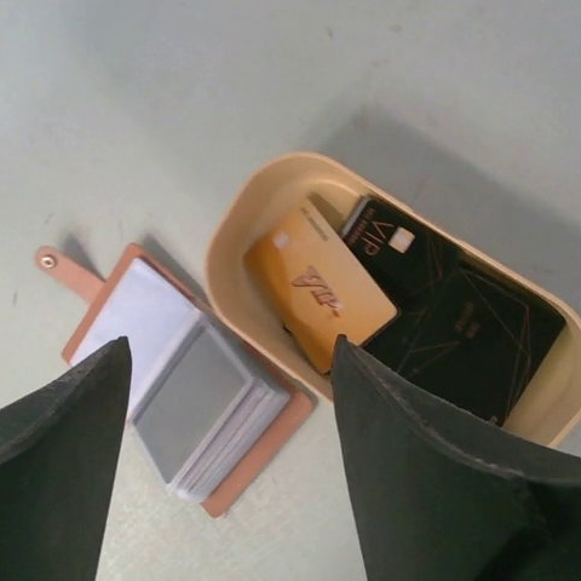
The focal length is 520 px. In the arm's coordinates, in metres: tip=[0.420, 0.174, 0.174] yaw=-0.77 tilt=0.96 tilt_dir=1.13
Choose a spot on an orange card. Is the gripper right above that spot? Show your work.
Orange card: at (320, 299)
Going straight down, the gripper lands at: (340, 321)
Error right in the image ≈ -0.013 m
Error up in the image ≈ 0.012 m
Image right, in the arm's axes = (cos(yaw), sin(yaw)) = (cos(-0.77), sin(-0.77)) = (0.718, -0.696)
Image up, in the arm's axes = (-sin(yaw), cos(yaw)) = (0.696, 0.718)
Move = error right × image right + error up × image up = -0.013 × (0.718, -0.696) + 0.012 × (0.696, 0.718) = (-0.001, 0.018) m
New position = tip + move = (0.420, 0.174) + (-0.001, 0.018) = (0.419, 0.192) m
Length of the move = √((-0.001)² + 0.018²) = 0.018 m
Lined up (within 0.02 m)? 0.018 < 0.02, so yes
